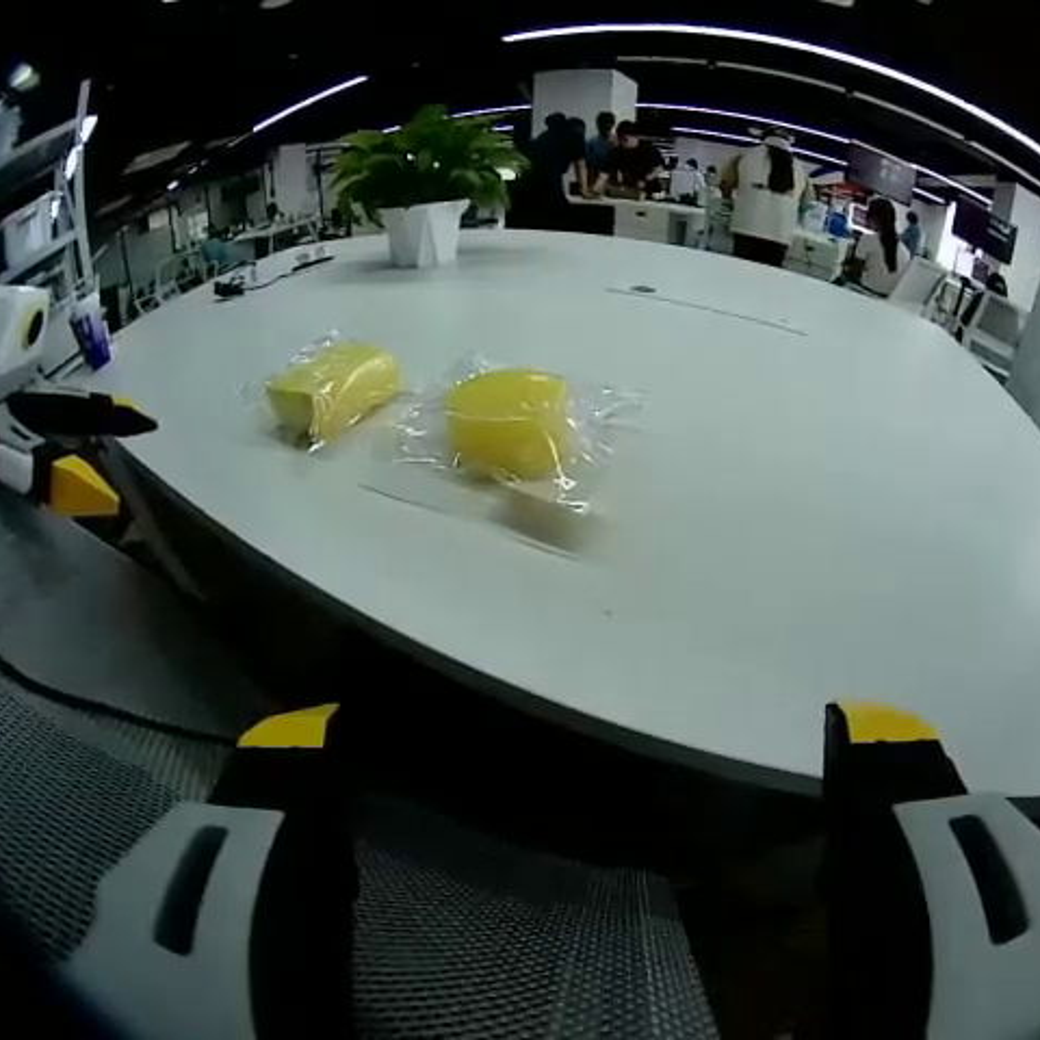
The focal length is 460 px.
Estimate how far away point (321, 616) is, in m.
0.204
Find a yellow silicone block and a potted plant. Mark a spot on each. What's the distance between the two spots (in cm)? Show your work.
Yellow silicone block: pixel (508, 417), depth: about 24.8 cm
Potted plant: pixel (417, 178), depth: about 60.2 cm
Difference across the image: about 58.8 cm
Depth difference = 60.2 - 24.8 = 35.4 cm
Distance = sqrt(difference across the image^2 + depth difference^2) = sqrt(58.8^2 + 35.4^2) = 68.6 cm
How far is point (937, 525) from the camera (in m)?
0.256
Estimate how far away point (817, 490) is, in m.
0.276
